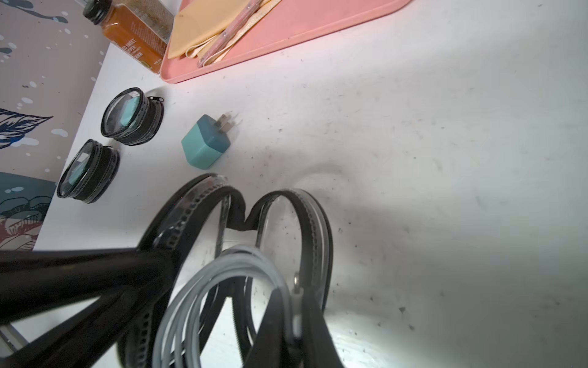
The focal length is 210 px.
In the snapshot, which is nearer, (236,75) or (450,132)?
(450,132)

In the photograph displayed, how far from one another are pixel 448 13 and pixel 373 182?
14.5 centimetres

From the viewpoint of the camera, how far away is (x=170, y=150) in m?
0.297

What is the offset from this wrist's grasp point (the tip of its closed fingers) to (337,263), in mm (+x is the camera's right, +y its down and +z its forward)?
(34, 8, 63)

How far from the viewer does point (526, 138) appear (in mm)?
128

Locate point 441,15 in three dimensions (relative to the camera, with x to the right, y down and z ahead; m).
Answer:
(0.125, -0.129, 0.171)

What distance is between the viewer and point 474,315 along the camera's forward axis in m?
0.118

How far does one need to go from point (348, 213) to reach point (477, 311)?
89 mm

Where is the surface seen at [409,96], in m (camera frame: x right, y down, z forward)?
(0.095, -0.064, 0.166)

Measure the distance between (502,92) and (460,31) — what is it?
0.059 m

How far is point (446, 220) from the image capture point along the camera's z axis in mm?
136

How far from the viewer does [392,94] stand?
0.567 ft

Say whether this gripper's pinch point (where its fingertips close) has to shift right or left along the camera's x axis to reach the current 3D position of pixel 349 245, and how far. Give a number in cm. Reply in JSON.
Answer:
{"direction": "right", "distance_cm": 4.3}

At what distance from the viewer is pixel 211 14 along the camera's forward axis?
0.314 m

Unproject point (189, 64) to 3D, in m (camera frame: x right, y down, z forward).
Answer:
(-0.162, -0.172, 0.326)

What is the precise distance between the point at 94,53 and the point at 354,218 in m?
0.804

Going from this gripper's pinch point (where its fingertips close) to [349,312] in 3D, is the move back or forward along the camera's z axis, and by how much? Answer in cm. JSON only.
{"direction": "forward", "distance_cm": 5.1}

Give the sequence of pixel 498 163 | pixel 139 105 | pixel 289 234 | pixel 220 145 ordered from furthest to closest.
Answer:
pixel 139 105 > pixel 220 145 > pixel 289 234 > pixel 498 163

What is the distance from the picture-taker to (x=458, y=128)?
14.5 centimetres

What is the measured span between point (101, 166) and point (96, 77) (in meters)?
0.411

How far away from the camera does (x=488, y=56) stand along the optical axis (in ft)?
0.486

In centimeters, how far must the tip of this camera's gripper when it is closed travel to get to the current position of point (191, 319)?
6.0

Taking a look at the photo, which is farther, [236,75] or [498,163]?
[236,75]

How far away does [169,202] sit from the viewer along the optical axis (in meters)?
0.092

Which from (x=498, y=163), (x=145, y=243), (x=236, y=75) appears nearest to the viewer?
(x=145, y=243)

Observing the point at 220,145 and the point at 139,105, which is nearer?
the point at 220,145
